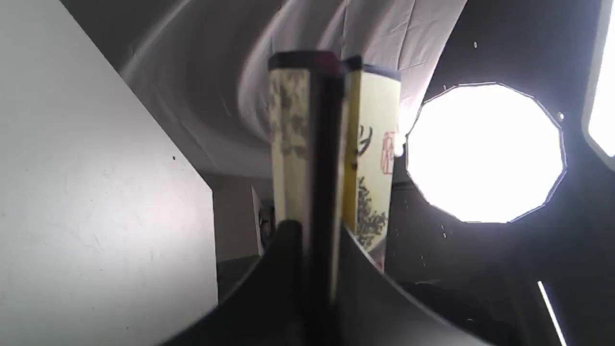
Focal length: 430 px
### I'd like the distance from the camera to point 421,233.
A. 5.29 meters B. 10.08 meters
A.

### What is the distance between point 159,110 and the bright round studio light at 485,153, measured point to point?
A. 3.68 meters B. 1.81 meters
B.

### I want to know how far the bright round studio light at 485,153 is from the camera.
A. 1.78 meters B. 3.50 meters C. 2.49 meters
C.

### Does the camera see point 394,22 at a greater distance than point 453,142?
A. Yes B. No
B.

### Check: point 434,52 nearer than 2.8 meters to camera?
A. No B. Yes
B.

